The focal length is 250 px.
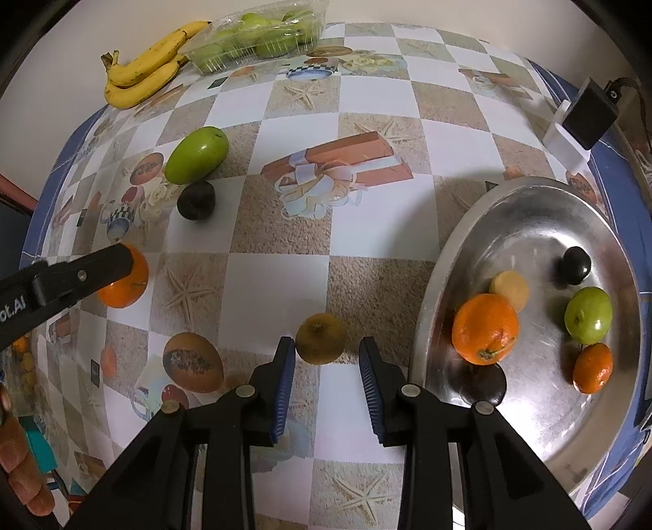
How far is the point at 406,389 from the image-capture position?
78 mm

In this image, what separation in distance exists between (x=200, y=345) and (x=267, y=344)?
0.156 ft

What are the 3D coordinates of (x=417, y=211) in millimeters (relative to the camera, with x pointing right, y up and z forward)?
(58, 43, 144)

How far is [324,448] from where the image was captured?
0.122m

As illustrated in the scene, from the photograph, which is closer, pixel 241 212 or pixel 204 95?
pixel 241 212

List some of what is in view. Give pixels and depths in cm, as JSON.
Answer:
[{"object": "metal tray", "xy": [526, 228], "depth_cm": 12.6}, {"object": "yellow-brown fruit", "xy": [321, 337], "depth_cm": 11.3}]

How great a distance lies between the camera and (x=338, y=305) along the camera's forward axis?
0.139 metres

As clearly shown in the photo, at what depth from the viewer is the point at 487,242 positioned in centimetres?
12.2

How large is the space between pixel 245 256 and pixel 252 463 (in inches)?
5.32

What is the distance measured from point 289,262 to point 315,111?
5.17 inches

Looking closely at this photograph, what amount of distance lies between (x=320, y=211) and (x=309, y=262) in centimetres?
3.4

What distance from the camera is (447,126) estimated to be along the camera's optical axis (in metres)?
0.156

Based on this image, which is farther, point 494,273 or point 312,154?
point 312,154

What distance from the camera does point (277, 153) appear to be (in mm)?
167

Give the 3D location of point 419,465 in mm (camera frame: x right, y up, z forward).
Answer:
(24, -46, 47)

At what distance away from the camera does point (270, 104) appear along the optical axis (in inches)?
7.12

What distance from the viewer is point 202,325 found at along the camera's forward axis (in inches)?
5.80
